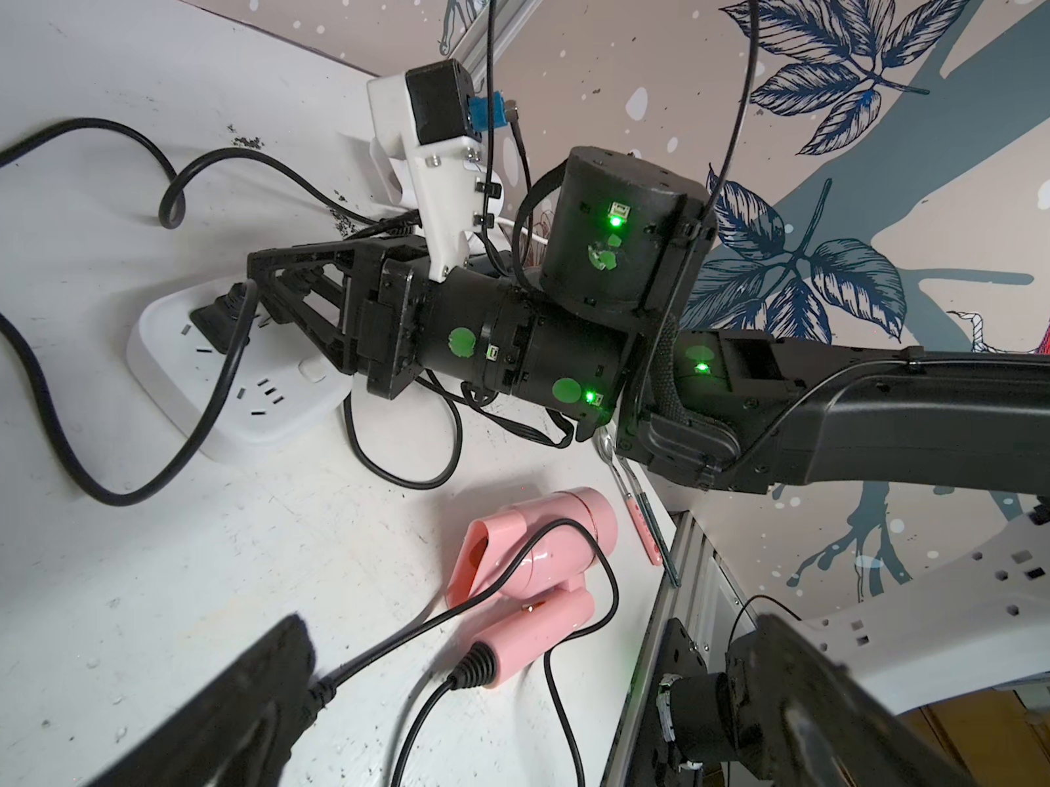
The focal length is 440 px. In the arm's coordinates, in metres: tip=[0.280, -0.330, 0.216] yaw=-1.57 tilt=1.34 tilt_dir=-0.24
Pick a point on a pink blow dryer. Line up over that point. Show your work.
Pink blow dryer: pixel (550, 583)
Where the gripper would land: (205, 743)
Error right in the picture ≈ 0.183 m
Error up in the picture ≈ 0.105 m
Picture right, in the arm's axes = (cos(yaw), sin(yaw)) = (cos(-1.57), sin(-1.57)) = (0.001, -1.000)
Picture up, in the arm's axes = (-sin(yaw), cos(yaw)) = (1.000, 0.001)
Move = error right × picture right + error up × picture up = 0.183 × (0.001, -1.000) + 0.105 × (1.000, 0.001) = (0.105, -0.183) m
Goal = tip + move = (0.280, -0.330) + (0.105, -0.183) = (0.385, -0.513) m
Distance to move = √(0.105² + (-0.183)²) = 0.211 m
Already lined up (within 0.02 m)? 0.211 ≥ 0.02, so no
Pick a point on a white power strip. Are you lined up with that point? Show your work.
White power strip: pixel (287, 383)
Where the gripper would land: (205, 743)
Error right in the picture ≈ -0.039 m, ignoring height (the point only appears right of the landing spot because of the viewpoint)
Error up in the picture ≈ 0.158 m
Picture right, in the arm's axes = (cos(yaw), sin(yaw)) = (cos(-1.57), sin(-1.57)) = (0.001, -1.000)
Picture up, in the arm's axes = (-sin(yaw), cos(yaw)) = (1.000, 0.001)
Move = error right × picture right + error up × picture up = -0.039 × (0.001, -1.000) + 0.158 × (1.000, 0.001) = (0.158, 0.039) m
Goal = tip + move = (0.280, -0.330) + (0.158, 0.039) = (0.438, -0.291) m
Distance to move = √(0.158² + 0.039²) = 0.163 m
Lined up (within 0.02 m)? 0.163 ≥ 0.02, so no
